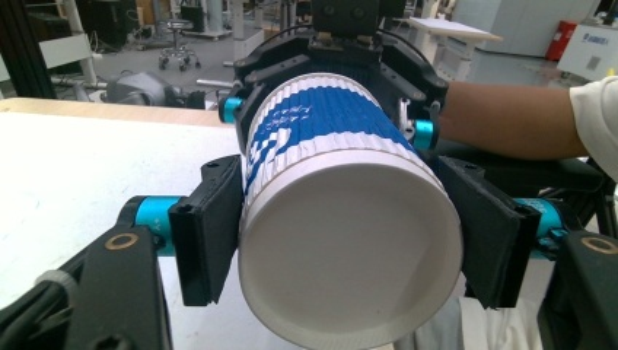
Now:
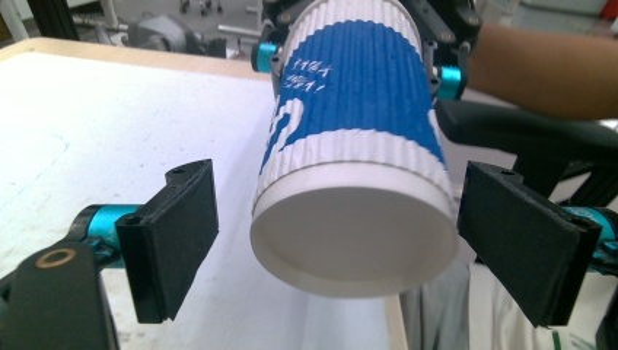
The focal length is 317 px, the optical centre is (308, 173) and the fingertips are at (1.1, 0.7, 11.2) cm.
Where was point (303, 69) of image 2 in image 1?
[285, 112]
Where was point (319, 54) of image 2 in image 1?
[299, 103]
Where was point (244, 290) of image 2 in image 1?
[228, 344]
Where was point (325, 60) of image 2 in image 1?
[305, 104]
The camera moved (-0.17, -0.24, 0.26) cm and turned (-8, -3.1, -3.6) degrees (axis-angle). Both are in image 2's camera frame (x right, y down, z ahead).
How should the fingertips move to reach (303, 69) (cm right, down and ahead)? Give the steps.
Match in image 1: (285, 112)
Lens distortion: small
Without the rotation = (285, 112) rotated by (8, 3.1, 3.6) degrees = (307, 64)
Shift in y = 64 - 69 = -5 px, too small to triangulate
Depth by eye: about 12.8 cm
Right of the camera = (x - centre x) * depth / focal length = (303 - 308) * 12.8 / 317 = -0.2 cm
Down from the camera = (y - centre y) * depth / focal length = (69 - 173) * 12.8 / 317 = -4.2 cm
Offset = (right, down, depth) - fingertips = (-0.2, -4.2, 12.8) - (1.1, 0.7, 11.2) = (-1.3, -4.9, 1.6) cm
Would the fingertips close on that exact spot? no
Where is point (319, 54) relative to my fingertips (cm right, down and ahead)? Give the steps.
Match in image 1: (299, 103)
Lens distortion: small
Without the rotation = (299, 103) rotated by (8, 3.1, 3.6) degrees = (322, 55)
Shift in x = 322 - 319 = 3 px, too small to triangulate
Depth by eye: about 13.1 cm
Right of the camera = (x - centre x) * depth / focal length = (319 - 308) * 13.1 / 317 = 0.5 cm
Down from the camera = (y - centre y) * depth / focal length = (54 - 173) * 13.1 / 317 = -4.9 cm
Offset = (right, down, depth) - fingertips = (0.5, -4.9, 13.1) - (1.1, 0.7, 11.2) = (-0.6, -5.6, 1.9) cm
Would the fingertips close on that exact spot? no
